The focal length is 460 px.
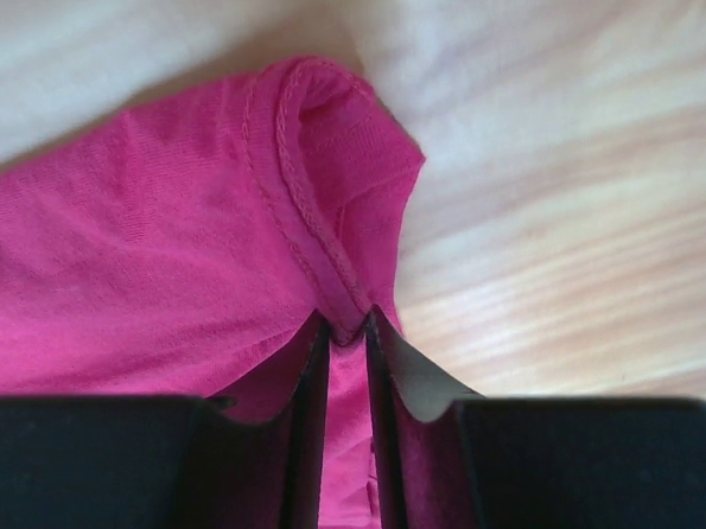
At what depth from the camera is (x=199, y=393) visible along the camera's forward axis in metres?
0.166

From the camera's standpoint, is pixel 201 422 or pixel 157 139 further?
pixel 157 139

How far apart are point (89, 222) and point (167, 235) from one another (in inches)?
0.78

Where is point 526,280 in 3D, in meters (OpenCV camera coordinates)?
(0.057, 0.005, 0.151)

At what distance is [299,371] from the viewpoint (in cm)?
9.2

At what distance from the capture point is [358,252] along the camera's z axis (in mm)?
129

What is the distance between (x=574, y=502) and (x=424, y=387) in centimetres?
5.5

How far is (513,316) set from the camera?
0.161 meters

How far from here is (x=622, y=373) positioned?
0.191m

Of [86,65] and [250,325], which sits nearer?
[86,65]

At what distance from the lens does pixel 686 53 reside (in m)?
0.107

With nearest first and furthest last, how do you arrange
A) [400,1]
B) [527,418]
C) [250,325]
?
[527,418] < [400,1] < [250,325]

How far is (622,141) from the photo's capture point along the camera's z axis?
0.121m

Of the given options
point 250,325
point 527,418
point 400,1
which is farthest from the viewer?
point 250,325

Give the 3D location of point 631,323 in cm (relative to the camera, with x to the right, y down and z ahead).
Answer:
(10.4, 2.2, 17.0)

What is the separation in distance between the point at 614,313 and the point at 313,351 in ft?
0.394

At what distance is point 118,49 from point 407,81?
0.208 feet

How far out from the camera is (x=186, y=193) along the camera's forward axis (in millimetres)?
114

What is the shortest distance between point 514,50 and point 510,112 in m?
0.015

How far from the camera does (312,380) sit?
92 mm

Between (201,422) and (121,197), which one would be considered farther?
(121,197)

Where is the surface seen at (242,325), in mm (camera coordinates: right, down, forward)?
(-35, 19, 144)

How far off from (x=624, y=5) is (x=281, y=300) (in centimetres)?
11.3
